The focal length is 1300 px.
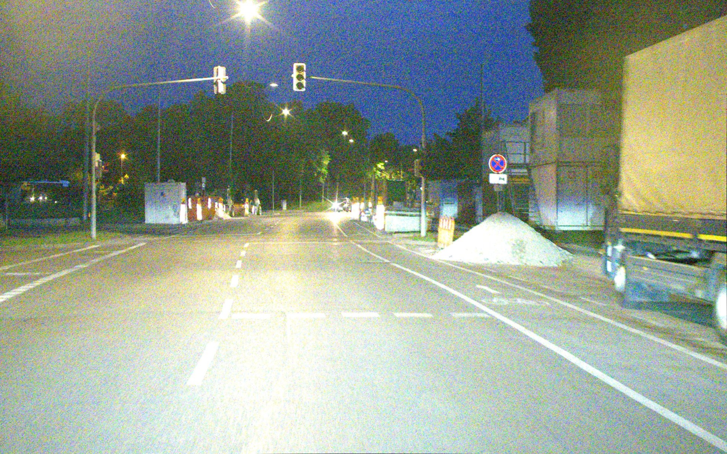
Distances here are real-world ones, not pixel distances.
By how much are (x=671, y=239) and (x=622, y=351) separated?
3.21 meters

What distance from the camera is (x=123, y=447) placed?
8055mm

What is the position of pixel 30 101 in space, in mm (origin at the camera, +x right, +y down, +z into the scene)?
(-14184, -5154, 55729)

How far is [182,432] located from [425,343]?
5499 mm

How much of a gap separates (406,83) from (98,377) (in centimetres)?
3918

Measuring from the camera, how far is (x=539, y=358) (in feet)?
41.6

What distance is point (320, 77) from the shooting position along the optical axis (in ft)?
162

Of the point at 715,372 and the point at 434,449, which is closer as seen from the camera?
the point at 434,449

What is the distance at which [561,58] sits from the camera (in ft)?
201

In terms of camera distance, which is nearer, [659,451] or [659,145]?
[659,451]

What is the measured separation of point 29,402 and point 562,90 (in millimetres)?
42210

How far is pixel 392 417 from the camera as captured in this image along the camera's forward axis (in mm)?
9294

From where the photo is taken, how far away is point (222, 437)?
842cm

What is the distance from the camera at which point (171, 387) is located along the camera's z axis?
1075 centimetres

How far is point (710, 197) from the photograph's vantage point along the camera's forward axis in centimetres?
1502

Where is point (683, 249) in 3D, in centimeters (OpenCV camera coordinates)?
(470, 40, 1889)

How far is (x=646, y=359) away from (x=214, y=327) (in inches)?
208

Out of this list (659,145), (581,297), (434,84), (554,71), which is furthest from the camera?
(554,71)

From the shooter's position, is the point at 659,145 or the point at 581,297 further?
the point at 581,297

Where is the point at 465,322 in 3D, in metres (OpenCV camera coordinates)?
(1.31, 1.24, 16.22)

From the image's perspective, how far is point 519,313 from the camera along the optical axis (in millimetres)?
17678

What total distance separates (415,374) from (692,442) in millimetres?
3589

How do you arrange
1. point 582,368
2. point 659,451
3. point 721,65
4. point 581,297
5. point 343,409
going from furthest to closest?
1. point 581,297
2. point 721,65
3. point 582,368
4. point 343,409
5. point 659,451
